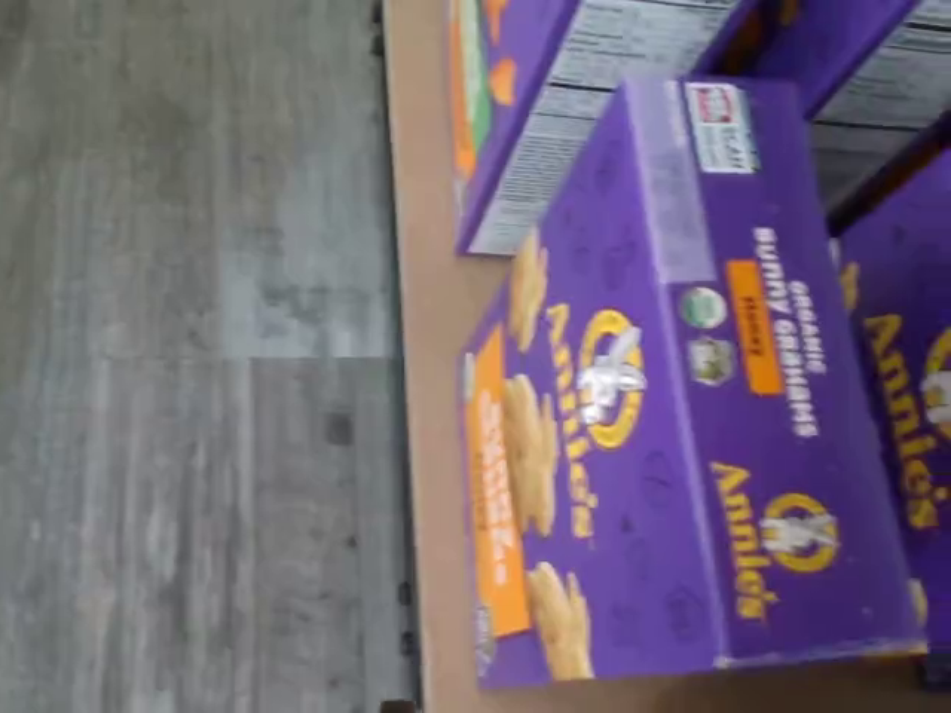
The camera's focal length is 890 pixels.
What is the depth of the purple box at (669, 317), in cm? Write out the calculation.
Physical size: about 13.3 cm
Edges: (648, 80), (701, 669)
Apparent size = sqrt((701 - 648)^2 + (669 - 80)^2) = 591 px
Distance = focal length * physical size / apparent size = 890 * 13.3 / 591 = 20.0 cm
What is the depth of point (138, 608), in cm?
39.4
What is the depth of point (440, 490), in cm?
37.6
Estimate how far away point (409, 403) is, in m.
0.390
